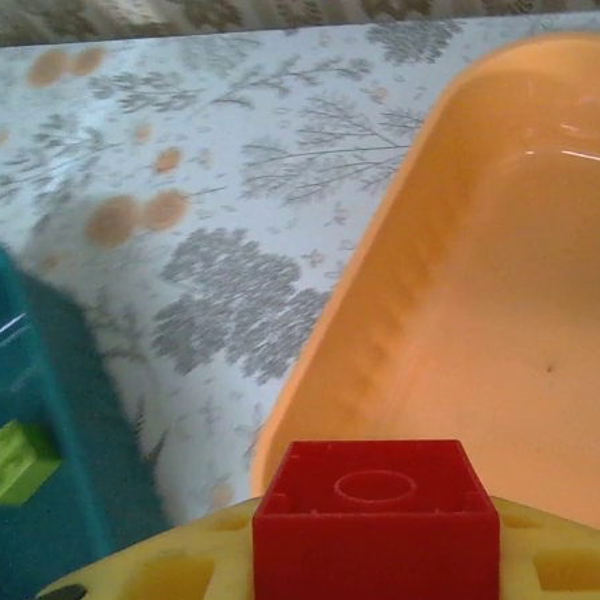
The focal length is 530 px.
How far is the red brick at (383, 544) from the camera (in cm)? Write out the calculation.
Actual size ≈ 2.6 cm
Opposite edges: (253, 544), (499, 544)
Size in the image = 499 − 253 = 246 px
Depth = focal length × actual size ÷ size in the image = 530 × 2.6 ÷ 246 = 5.6 cm
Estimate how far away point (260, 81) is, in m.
0.349
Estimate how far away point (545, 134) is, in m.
0.255
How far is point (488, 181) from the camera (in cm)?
26.6
